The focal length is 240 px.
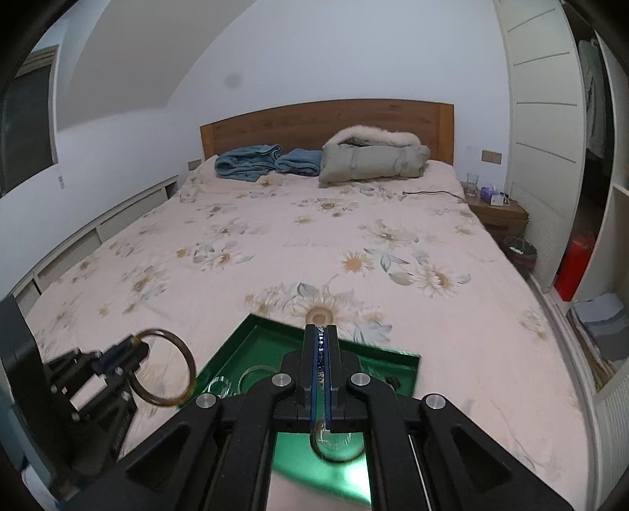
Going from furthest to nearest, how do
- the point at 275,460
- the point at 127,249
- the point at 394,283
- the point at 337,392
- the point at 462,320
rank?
the point at 127,249 > the point at 394,283 > the point at 462,320 > the point at 275,460 > the point at 337,392

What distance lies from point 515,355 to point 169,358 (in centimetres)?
61.9

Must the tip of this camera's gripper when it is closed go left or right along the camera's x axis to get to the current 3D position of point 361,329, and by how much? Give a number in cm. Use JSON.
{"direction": "right", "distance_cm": 7.0}

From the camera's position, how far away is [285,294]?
50.4 centimetres

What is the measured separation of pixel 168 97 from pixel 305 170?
1625mm

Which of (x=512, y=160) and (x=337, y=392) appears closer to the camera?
(x=337, y=392)

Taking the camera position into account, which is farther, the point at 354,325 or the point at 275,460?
the point at 354,325

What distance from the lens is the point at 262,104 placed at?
4.667ft

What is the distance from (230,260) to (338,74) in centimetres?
141.7

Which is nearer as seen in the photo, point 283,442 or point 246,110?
point 283,442

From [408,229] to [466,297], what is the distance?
338 mm

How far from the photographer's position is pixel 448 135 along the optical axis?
4.020 feet

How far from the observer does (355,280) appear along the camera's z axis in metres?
0.526

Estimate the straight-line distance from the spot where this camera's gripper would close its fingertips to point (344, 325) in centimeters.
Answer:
29.7

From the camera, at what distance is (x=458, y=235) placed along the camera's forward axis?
26.39 inches

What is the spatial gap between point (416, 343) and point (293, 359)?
0.330 metres

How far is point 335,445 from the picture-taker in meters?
0.241

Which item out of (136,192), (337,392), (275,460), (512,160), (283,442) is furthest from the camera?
(136,192)

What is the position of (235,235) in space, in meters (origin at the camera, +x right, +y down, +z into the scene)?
(-0.288, -0.109, 0.781)

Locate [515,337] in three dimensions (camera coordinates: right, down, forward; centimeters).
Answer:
(35.9, 12.8, 32.5)

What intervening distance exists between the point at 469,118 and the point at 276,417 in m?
1.807

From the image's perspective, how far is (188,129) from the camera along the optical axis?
161.8cm

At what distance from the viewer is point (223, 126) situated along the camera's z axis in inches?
60.44

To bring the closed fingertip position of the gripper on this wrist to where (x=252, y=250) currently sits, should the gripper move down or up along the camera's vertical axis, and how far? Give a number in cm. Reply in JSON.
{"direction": "up", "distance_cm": 8.8}

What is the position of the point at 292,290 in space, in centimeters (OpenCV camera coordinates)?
(-6.0, 4.8, 51.4)

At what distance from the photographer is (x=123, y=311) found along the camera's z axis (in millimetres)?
478

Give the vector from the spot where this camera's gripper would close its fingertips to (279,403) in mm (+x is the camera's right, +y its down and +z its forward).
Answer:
(-15, 9, -57)
